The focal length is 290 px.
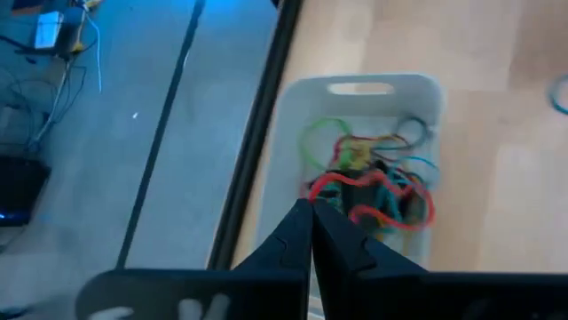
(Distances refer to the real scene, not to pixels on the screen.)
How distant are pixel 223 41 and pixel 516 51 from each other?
144.9cm

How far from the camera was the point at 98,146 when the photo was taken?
5.844 feet

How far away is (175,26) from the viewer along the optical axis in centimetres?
169.1

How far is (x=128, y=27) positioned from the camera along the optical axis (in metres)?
1.93

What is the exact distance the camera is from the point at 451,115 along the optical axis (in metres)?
0.27

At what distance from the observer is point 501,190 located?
24.0 centimetres

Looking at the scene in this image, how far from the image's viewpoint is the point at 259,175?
1.171 ft

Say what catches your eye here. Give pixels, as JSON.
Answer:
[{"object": "red rubber band", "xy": [390, 192]}]

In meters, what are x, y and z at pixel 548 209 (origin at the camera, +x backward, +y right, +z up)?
(-0.224, 0.206, -0.036)

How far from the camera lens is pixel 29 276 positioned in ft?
5.97

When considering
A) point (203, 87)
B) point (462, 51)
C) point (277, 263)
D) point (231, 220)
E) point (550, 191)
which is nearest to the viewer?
point (277, 263)

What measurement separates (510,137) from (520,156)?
1.8cm

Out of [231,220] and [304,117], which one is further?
[231,220]

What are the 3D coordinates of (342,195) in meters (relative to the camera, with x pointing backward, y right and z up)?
(-0.285, 0.055, -0.031)

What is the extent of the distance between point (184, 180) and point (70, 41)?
5.177 ft

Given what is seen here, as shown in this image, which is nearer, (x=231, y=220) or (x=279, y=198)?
(x=279, y=198)

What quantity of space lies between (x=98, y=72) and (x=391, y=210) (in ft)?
7.57

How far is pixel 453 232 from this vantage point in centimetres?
25.0
